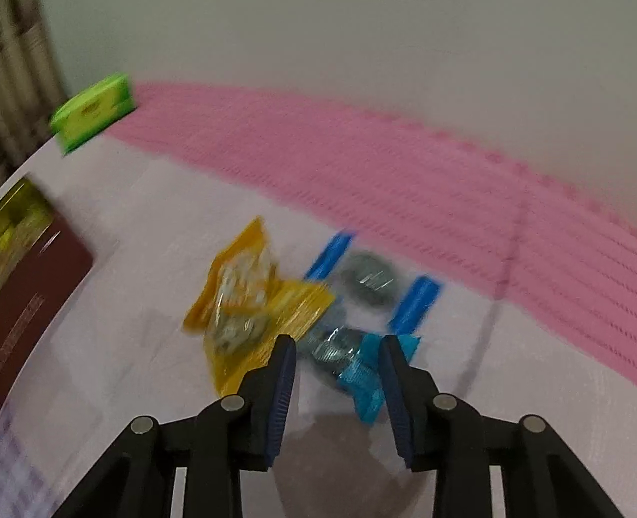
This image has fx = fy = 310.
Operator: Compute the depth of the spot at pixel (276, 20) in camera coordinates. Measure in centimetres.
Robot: Its depth is about 24.6 centimetres.
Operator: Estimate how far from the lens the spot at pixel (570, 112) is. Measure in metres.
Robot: I'd say 0.158 metres.
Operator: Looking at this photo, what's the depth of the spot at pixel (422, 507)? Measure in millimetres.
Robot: Looks like 92 millimetres.
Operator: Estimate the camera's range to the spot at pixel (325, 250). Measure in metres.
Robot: Estimated at 0.167 metres.
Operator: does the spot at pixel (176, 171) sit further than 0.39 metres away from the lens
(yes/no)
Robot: no
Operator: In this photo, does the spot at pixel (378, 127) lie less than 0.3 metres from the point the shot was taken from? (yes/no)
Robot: yes
